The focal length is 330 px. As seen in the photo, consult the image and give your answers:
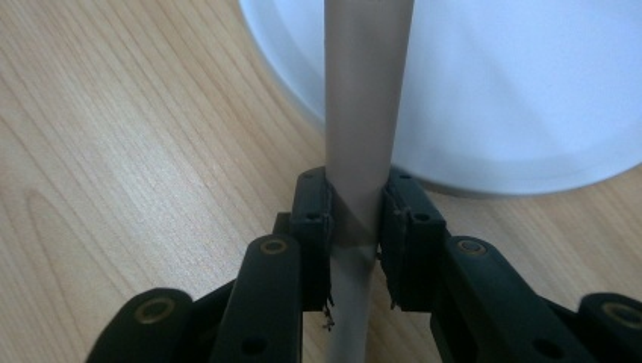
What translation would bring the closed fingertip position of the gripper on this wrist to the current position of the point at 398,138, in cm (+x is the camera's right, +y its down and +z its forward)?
(2.0, -2.2, 0.9)

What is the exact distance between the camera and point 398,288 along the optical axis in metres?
0.079

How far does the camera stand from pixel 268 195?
12.6 centimetres

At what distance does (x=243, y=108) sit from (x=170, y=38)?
4.2 centimetres

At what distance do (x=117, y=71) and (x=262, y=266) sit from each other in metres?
0.112

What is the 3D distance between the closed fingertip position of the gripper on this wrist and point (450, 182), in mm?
39

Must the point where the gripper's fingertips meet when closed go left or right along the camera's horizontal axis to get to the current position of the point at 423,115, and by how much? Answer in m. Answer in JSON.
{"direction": "right", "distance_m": 0.030}

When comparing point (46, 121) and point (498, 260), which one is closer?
point (498, 260)

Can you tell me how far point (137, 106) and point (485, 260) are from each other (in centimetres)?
13.0

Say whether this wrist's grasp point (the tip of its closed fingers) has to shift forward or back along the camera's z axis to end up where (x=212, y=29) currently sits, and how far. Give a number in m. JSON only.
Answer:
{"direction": "forward", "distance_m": 0.022}

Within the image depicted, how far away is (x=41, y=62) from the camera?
129 millimetres

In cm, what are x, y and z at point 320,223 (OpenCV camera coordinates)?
(0.0, 1.0, 7.5)

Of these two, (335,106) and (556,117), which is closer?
(335,106)

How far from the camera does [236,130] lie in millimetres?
129

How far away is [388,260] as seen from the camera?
8.6 cm

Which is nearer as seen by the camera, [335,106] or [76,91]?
[335,106]

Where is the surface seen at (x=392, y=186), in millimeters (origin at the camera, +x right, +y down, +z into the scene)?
(20, 2, 91)

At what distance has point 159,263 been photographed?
0.396ft

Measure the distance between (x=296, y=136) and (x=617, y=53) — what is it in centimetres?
13.2

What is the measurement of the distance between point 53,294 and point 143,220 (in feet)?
0.130

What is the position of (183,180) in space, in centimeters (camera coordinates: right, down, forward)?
(-5.2, 0.0, 12.5)

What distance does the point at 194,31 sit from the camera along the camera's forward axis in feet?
0.439

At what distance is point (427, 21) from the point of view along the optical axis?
0.423 ft

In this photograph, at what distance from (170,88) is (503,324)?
0.434 feet

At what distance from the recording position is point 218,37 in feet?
0.439
